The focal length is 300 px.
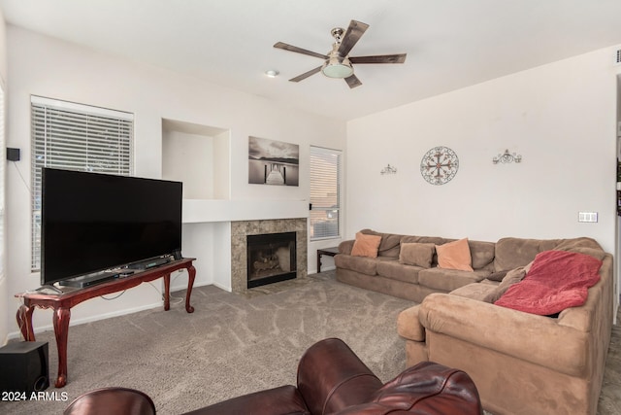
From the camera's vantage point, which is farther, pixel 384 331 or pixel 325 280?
pixel 325 280

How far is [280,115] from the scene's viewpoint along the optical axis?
16.8 feet

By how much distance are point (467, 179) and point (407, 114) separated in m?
1.51

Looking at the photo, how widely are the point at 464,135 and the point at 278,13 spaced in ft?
10.3

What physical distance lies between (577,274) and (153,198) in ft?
12.5

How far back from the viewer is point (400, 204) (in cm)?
526

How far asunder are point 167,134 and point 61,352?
3.13m

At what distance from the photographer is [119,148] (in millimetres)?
3578

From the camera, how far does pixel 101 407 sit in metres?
0.98

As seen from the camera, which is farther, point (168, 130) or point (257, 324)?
point (168, 130)

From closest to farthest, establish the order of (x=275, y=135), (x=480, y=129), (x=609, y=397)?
(x=609, y=397)
(x=480, y=129)
(x=275, y=135)

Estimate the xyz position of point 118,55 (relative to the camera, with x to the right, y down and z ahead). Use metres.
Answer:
(-2.21, -1.74, 3.51)

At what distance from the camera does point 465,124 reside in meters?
4.42

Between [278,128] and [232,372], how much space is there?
3764mm

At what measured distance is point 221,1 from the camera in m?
2.54

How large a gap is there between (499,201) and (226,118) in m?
3.99

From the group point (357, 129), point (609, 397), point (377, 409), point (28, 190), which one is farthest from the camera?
point (357, 129)

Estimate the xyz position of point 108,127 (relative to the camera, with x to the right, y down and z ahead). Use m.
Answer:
(-2.31, -0.91, 3.48)

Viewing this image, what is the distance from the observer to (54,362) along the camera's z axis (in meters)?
2.52

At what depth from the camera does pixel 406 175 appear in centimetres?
517

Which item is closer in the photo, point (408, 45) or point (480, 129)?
point (408, 45)

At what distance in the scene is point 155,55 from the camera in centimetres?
349

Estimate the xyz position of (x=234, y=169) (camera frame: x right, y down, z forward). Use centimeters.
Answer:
(-114, -57, 455)
